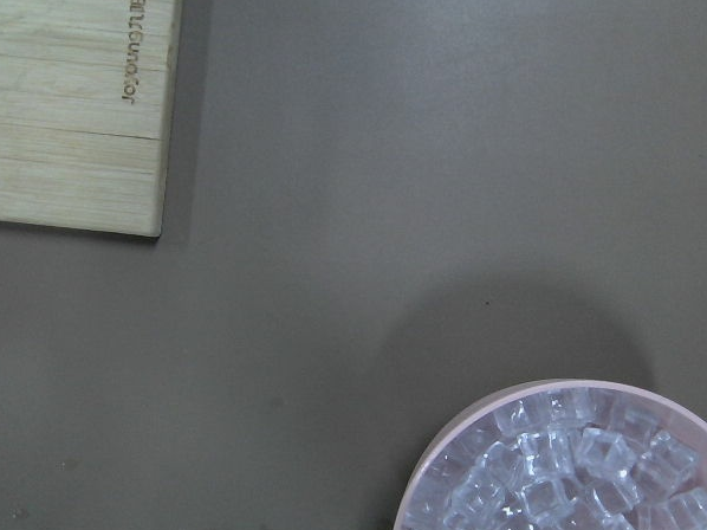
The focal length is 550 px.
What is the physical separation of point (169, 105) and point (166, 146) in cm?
2.7

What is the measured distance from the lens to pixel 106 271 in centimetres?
38.0

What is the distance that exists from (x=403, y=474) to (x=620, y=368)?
0.17m

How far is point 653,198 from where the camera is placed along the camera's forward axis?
370 mm

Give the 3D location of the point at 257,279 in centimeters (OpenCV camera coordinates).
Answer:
(-6.7, 1.0, 37.8)

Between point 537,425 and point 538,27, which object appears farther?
point 538,27

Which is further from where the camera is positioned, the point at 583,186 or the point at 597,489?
the point at 583,186

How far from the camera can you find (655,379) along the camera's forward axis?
1.224ft

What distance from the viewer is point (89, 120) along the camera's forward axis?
14.26 inches

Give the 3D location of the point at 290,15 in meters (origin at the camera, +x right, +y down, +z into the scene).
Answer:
(-0.043, -0.169, 0.373)

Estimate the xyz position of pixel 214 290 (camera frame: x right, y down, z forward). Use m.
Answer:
(-0.096, 0.018, 0.378)

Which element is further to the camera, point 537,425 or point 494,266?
point 494,266

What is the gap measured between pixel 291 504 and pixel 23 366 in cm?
21.3

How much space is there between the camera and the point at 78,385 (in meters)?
0.38

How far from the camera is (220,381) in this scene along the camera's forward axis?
14.96 inches

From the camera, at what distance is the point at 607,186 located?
370mm

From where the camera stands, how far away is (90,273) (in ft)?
1.25

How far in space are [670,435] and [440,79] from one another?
258 millimetres

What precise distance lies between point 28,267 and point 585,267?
0.39 metres

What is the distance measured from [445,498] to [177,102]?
30.6 centimetres

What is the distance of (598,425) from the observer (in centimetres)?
30.3
